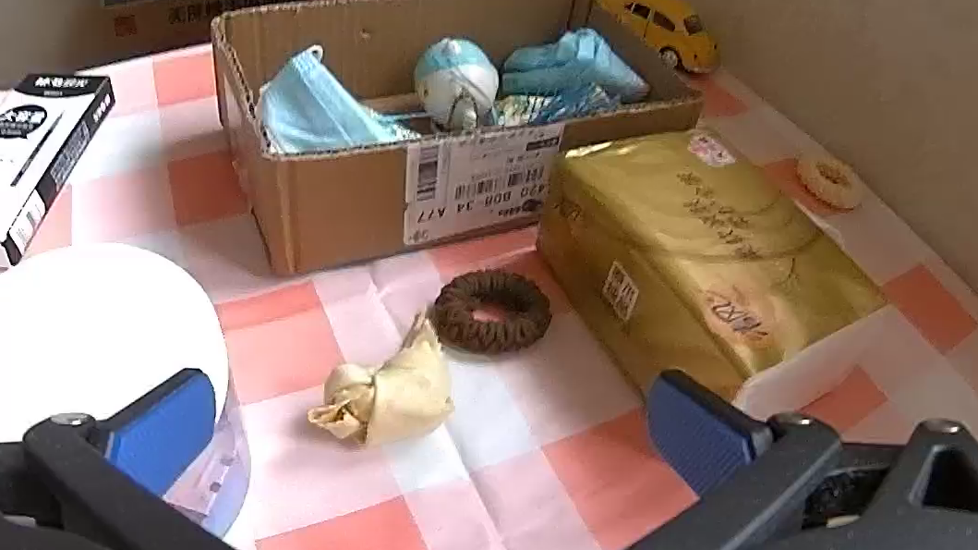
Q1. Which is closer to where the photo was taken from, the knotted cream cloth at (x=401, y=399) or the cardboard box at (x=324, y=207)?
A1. The knotted cream cloth sits closer.

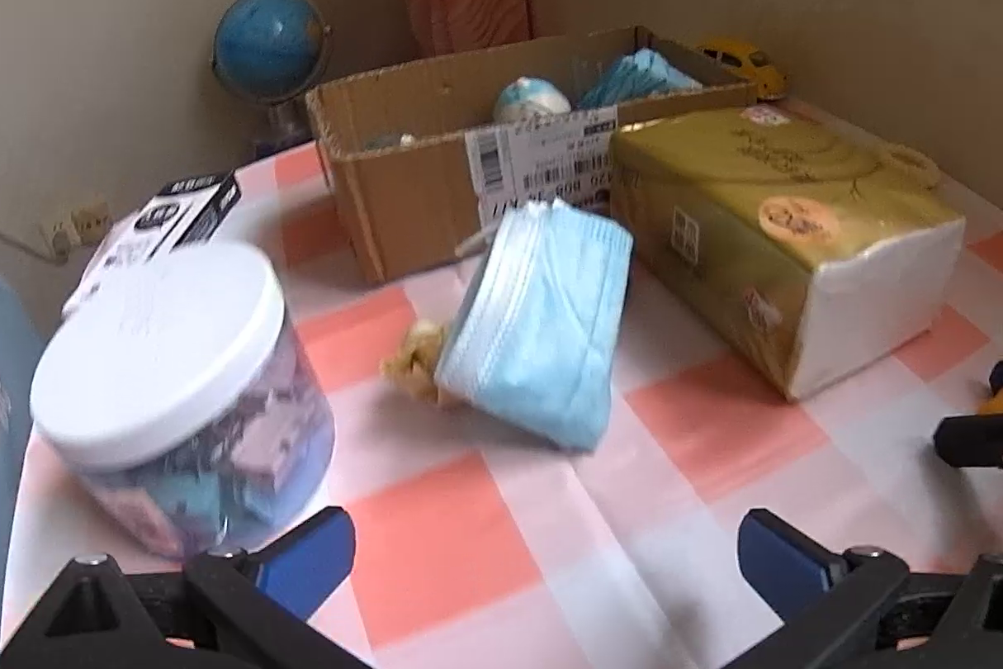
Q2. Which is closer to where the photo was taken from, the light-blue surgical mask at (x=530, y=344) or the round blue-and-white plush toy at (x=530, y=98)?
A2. The light-blue surgical mask sits closer.

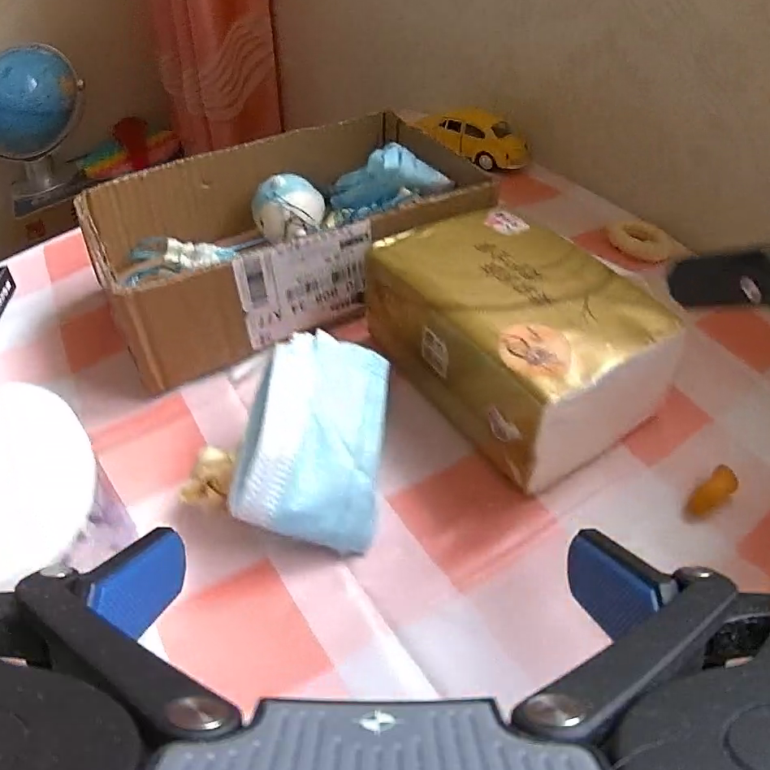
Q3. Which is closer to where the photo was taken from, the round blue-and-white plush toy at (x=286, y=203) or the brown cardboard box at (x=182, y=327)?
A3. The brown cardboard box sits closer.

